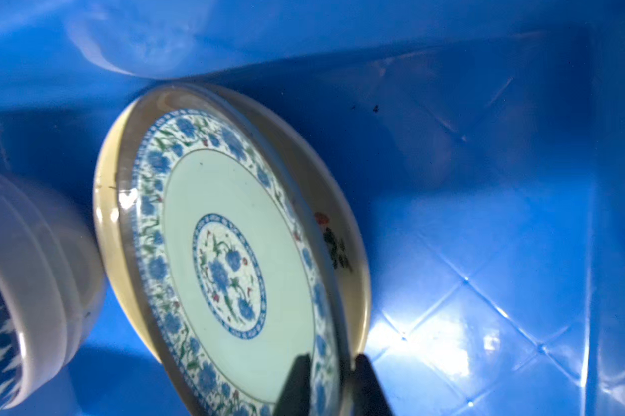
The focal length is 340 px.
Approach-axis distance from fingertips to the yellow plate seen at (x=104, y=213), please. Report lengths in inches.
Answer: 3.3 in
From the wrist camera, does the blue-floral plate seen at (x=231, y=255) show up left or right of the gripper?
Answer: left
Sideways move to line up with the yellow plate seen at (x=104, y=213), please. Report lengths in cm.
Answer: left by 11.2 cm
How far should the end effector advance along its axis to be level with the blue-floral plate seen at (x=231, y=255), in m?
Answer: 0.056 m
